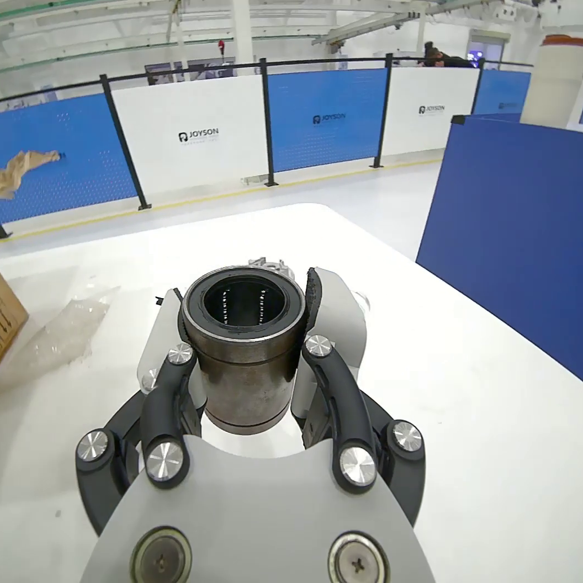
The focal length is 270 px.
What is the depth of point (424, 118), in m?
3.388
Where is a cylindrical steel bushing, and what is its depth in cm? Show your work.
Position in the image: (243, 316)
Endpoints: (233, 267), (272, 425)
Size in pixels = √((272 − 233)² + (425 − 267)²) = 163 px
True size ≈ 7.3 cm
Depth = focal length × true size / size in pixels = 270 × 7.3 / 163 = 12.1 cm
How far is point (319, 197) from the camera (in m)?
2.633
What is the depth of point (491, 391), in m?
0.191
